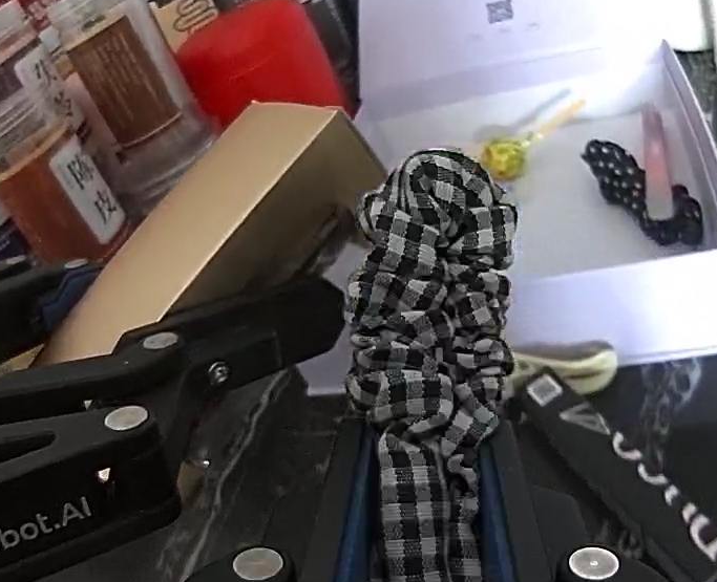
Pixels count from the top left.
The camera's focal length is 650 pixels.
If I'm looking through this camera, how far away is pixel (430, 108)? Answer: It's 17.8in away.
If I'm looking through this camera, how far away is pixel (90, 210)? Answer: It's 13.5in away.
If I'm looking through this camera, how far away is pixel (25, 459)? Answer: It's 3.2in away.
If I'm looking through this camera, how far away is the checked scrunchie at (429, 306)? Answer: It's 4.6in away.
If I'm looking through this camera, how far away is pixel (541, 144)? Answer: It's 16.8in away.
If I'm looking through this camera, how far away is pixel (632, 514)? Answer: It's 7.9in away.
